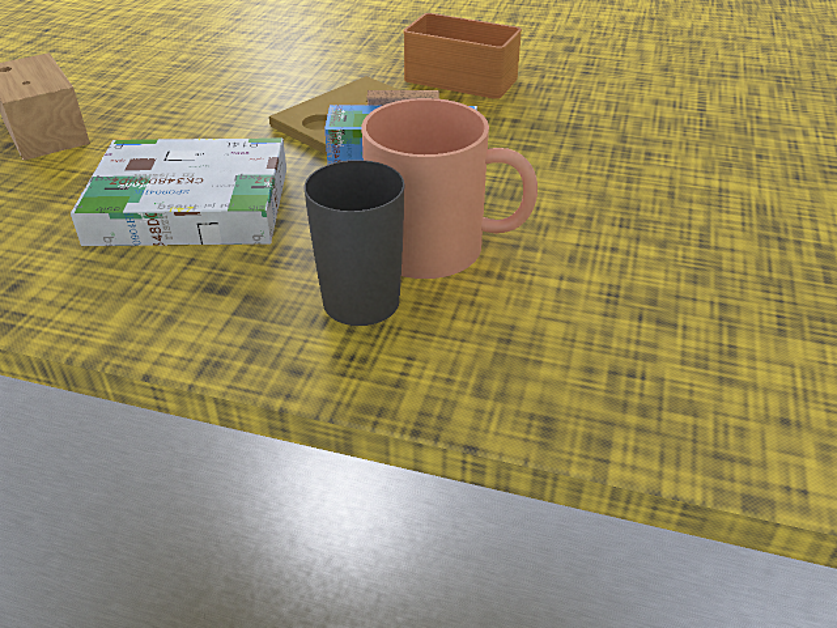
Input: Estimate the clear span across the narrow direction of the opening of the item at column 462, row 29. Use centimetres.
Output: 5.4 cm
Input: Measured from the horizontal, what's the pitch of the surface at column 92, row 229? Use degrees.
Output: 90 degrees
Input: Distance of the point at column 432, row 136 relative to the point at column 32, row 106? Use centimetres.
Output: 35.4 cm
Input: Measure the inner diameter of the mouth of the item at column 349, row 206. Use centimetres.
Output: 5.9 cm
